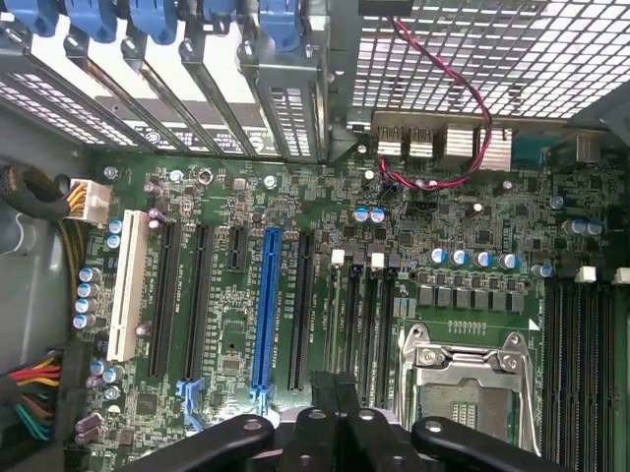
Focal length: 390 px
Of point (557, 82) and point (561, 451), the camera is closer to point (557, 82).
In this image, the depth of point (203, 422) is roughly twenty-three centimetres.
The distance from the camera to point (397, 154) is twenty-two centimetres.
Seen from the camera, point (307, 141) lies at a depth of twenty centimetres.
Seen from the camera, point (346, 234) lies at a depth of twenty-three centimetres.
